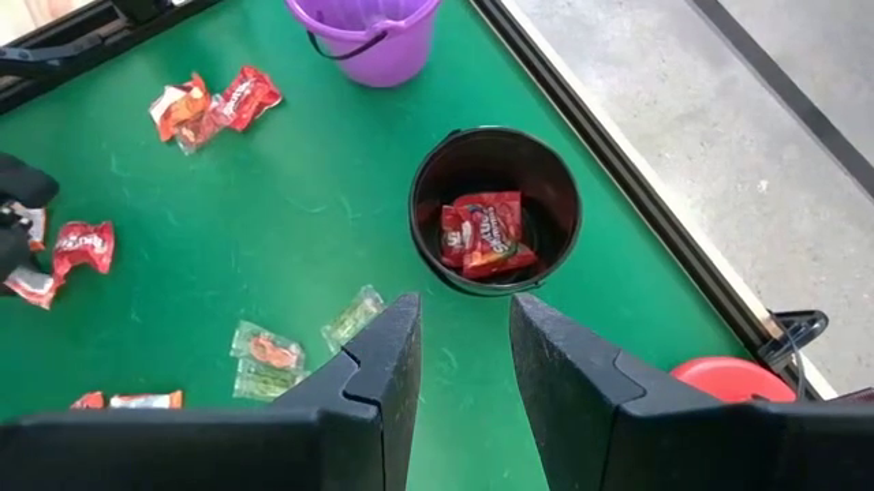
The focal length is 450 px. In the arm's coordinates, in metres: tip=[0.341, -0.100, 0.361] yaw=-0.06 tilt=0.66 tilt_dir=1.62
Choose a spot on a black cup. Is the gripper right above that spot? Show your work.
Black cup: pixel (495, 212)
Spot straight below the gripper: (475, 363)
Offset right in the picture: about 0.024 m
Offset up in the picture: about 0.153 m
Picture right, in the arm's axes = (cos(yaw), sin(yaw)) = (cos(-0.06), sin(-0.06)) = (0.998, -0.060)
Picture up, in the arm's axes = (-sin(yaw), cos(yaw)) = (0.060, 0.998)
Move = offset right * picture right + offset up * picture up = 0.024 * (0.998, -0.060) + 0.153 * (0.060, 0.998) = (0.033, 0.151) m
New position = tip + move = (0.341, -0.100) + (0.033, 0.151) = (0.374, 0.051) m
Length of the move = sqrt(0.033^2 + 0.151^2) = 0.155 m
Lined up (within 0.02 m)? 0.155 >= 0.02, so no
